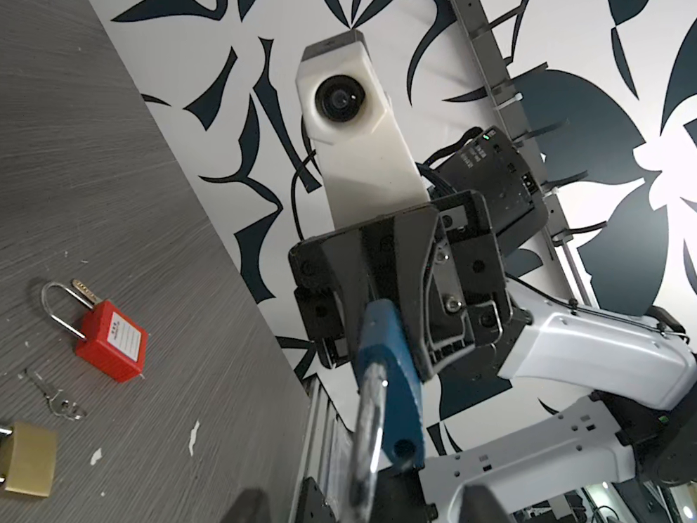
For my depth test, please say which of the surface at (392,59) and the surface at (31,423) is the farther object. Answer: the surface at (392,59)
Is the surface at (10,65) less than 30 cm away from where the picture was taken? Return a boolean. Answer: false
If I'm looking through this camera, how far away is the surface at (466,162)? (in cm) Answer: 29.1 cm
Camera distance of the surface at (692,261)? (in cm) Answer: 72.5 cm
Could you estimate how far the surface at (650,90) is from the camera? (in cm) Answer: 66.4 cm
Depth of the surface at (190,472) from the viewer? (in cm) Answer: 40.1 cm
